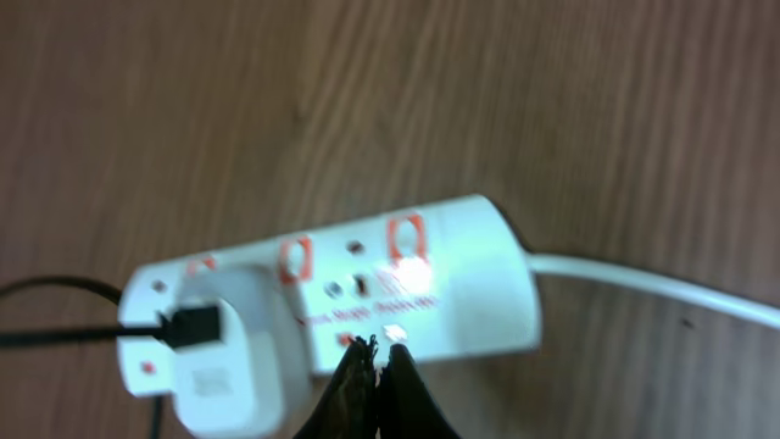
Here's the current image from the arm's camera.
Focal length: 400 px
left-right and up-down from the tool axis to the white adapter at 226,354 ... left by 2.5 inches / down by 1.7 inches
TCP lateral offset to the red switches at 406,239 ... right by 0.3 inches
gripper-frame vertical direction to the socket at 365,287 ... down
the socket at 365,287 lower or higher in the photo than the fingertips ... higher
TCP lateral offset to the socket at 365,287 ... left by 0.4 inches
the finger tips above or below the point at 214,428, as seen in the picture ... above
